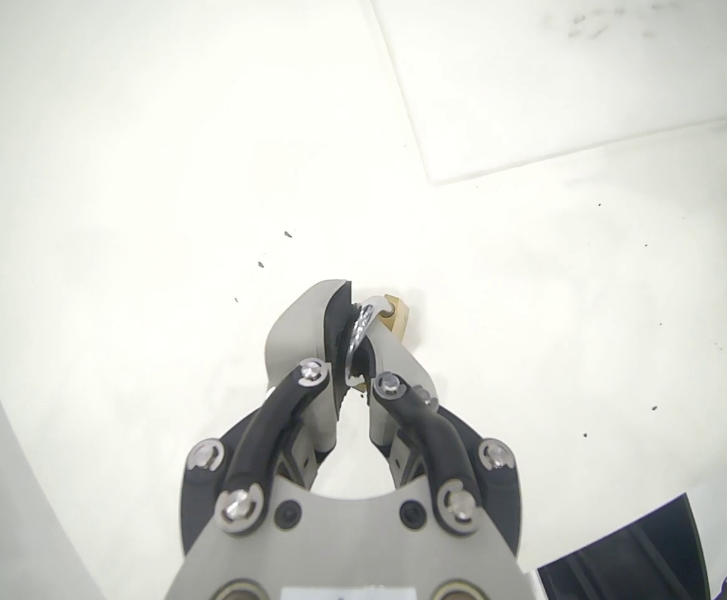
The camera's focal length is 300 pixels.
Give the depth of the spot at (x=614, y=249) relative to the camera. Roughly 171 mm
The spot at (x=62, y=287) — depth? Roughly 169 mm
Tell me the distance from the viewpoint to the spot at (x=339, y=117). Roughly 166 mm
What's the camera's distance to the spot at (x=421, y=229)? Roughly 169 mm
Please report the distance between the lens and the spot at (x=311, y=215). Roughly 169 mm
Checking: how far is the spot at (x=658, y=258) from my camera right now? Roughly 172 mm
